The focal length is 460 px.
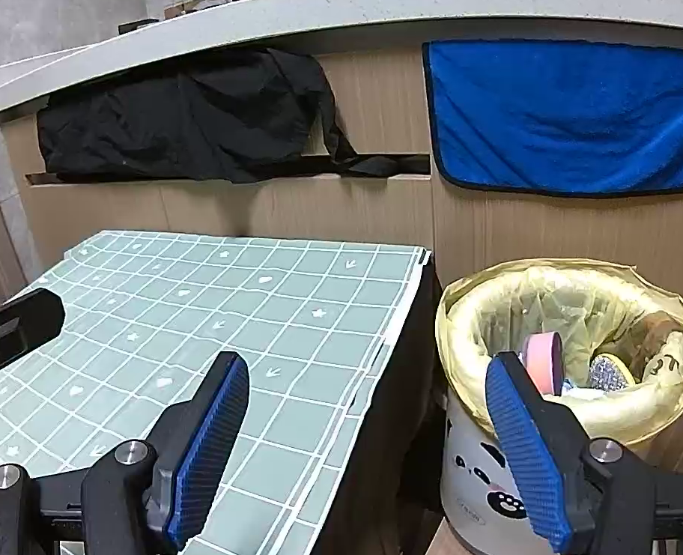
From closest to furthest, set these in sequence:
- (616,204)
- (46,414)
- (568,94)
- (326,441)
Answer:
(326,441)
(46,414)
(568,94)
(616,204)

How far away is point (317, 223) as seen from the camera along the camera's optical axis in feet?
2.049

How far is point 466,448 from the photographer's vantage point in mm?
411

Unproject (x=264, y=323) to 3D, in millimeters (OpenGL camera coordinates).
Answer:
(-82, -49, -484)

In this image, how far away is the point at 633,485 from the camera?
0.066 m

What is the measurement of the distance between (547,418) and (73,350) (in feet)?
1.730

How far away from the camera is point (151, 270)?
0.627 m

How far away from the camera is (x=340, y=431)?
0.343m

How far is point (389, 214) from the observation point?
1.896 ft

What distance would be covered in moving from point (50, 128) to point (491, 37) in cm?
79.0

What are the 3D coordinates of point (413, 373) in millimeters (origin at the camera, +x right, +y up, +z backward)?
(75, -103, -480)

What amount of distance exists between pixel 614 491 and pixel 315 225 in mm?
578

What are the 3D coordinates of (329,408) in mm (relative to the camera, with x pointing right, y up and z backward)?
(-11, -107, -365)

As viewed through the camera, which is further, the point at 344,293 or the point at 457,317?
the point at 344,293

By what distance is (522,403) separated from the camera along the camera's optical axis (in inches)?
3.76

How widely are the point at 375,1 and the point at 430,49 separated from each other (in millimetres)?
81

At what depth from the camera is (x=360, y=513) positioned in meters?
0.330

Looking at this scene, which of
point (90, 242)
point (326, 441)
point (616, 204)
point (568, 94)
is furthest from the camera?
point (90, 242)

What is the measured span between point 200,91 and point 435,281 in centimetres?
41.0

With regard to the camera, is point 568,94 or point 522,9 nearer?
point 522,9

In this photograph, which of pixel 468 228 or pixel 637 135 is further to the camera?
pixel 468 228

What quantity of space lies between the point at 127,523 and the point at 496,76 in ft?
1.625

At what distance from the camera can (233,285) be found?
1.842 ft
